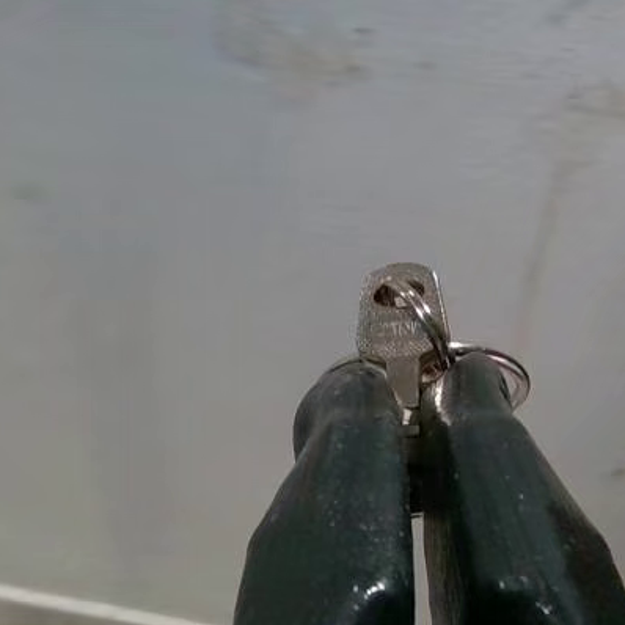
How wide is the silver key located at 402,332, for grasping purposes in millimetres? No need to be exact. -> 14 millimeters.
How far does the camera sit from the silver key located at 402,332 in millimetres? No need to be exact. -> 96 millimeters.
